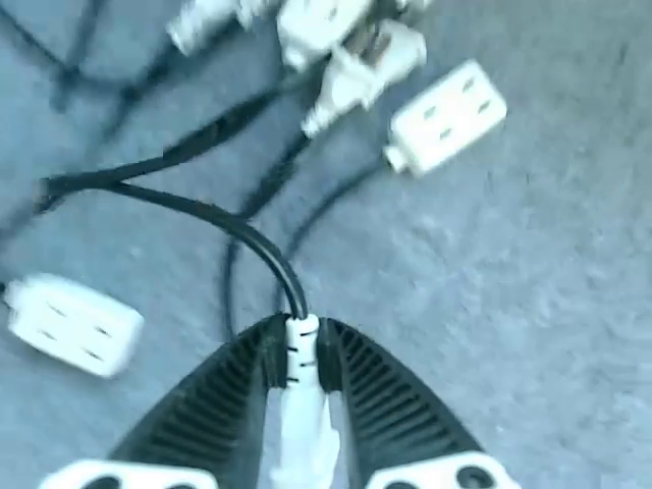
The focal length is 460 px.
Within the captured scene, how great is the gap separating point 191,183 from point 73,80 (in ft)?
0.235

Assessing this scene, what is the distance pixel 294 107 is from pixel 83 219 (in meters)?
0.118

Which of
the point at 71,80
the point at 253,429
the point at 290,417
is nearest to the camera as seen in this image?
the point at 253,429

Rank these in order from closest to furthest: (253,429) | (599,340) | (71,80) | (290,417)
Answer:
(253,429)
(290,417)
(71,80)
(599,340)

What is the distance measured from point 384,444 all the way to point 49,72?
0.230 metres

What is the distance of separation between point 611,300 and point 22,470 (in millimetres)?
322

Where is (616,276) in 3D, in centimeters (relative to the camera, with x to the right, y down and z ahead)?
(14.9, 1.7, 24.7)

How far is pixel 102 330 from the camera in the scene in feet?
0.710

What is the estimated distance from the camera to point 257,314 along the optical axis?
0.776ft

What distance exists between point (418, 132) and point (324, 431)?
14.2cm

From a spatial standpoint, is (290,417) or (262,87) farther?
(262,87)

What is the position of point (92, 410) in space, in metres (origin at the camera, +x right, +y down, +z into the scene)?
(-0.125, 0.084, 0.236)

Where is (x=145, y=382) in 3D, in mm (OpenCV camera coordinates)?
(-99, 71, 237)

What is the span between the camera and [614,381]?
251mm

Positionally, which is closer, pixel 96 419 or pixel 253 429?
pixel 253 429

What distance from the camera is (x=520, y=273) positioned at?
0.796 feet

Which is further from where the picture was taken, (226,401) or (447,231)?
(447,231)

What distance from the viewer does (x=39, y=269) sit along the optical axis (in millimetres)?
228

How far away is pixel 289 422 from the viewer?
0.123 meters

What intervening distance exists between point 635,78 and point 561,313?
127mm

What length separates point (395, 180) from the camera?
0.234 metres

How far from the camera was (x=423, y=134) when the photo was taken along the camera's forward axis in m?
0.215

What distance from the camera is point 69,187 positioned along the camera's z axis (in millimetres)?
221
